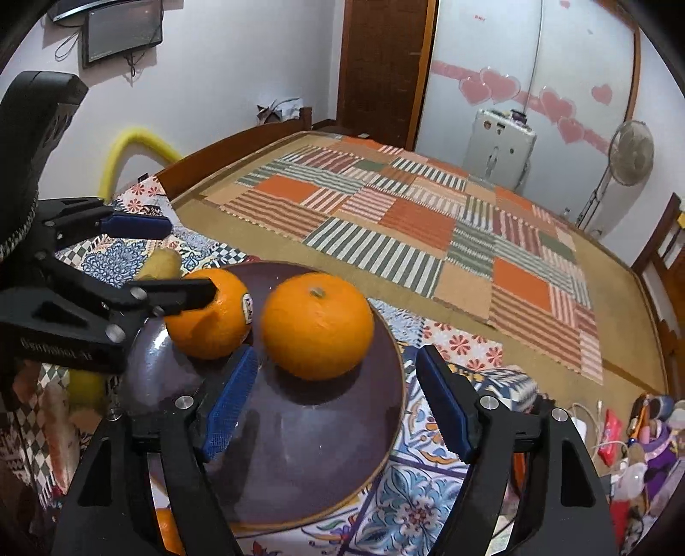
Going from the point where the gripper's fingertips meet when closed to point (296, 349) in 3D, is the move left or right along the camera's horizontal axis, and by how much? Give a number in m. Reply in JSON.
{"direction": "left", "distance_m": 0.021}

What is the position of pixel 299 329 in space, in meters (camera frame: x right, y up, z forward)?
(-0.018, -0.023, 0.134)

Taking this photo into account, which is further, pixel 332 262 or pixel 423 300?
pixel 332 262

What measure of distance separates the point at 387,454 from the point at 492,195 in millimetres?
1019

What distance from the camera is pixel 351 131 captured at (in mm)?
2373

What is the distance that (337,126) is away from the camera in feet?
7.916

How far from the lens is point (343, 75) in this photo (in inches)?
78.27

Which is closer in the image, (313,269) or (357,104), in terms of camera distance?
(313,269)

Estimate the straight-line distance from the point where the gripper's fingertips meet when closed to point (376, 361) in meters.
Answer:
0.048

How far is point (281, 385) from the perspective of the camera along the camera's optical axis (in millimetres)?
163

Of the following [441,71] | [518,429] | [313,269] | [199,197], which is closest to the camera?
[518,429]

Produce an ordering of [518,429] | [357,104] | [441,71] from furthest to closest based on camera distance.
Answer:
[357,104]
[441,71]
[518,429]

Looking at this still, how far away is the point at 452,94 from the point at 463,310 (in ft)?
5.468

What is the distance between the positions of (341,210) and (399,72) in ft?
6.902

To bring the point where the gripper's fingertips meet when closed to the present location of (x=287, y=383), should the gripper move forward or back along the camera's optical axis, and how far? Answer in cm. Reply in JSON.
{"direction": "forward", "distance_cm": 3.5}

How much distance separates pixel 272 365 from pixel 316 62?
101.98 inches

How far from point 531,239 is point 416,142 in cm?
135.2

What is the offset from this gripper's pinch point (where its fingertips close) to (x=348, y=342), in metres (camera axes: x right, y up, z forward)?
(0.006, 0.006, 0.007)

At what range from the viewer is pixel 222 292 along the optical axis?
6.06 inches

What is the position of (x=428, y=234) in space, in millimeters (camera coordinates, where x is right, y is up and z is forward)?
(232, 124, 620)

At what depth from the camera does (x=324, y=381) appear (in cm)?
16.5

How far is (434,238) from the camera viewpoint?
607 millimetres

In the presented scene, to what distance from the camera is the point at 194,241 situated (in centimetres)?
55.3

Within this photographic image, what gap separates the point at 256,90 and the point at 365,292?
1.747 metres

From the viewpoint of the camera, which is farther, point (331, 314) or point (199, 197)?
point (199, 197)

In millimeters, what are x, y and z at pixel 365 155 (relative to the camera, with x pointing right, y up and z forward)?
(121, 509, 951)

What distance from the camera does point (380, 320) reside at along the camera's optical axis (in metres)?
0.185
